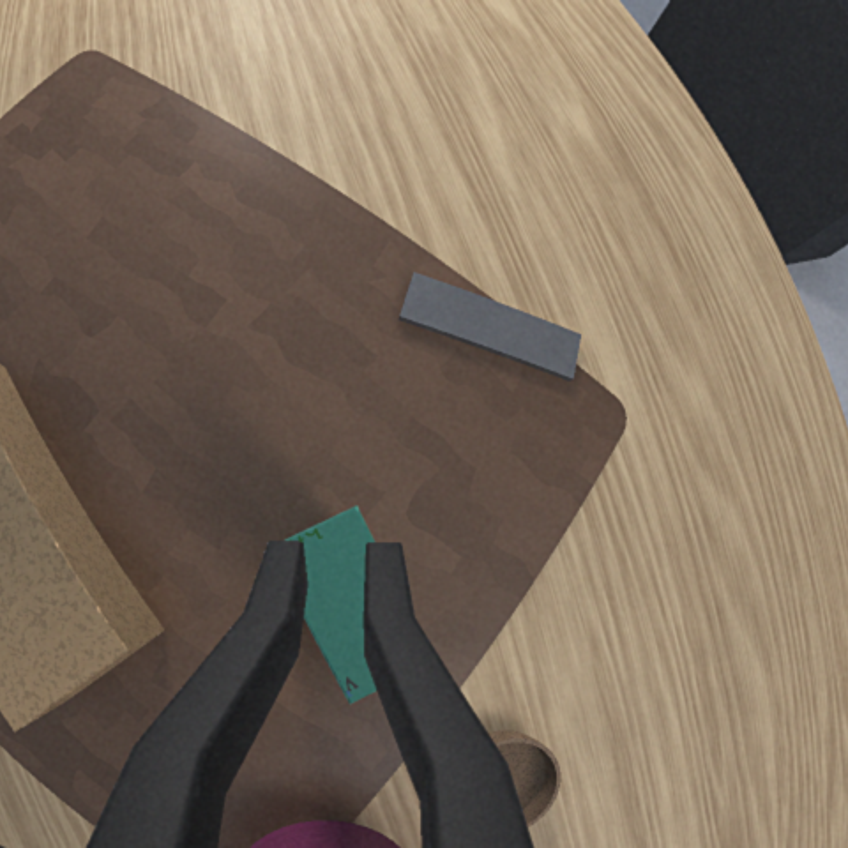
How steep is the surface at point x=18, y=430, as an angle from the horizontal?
90 degrees
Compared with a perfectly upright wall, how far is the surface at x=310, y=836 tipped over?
0 degrees
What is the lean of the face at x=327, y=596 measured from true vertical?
90 degrees
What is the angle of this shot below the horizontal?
73 degrees
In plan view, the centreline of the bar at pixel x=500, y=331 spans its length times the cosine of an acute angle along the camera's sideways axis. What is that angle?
16 degrees
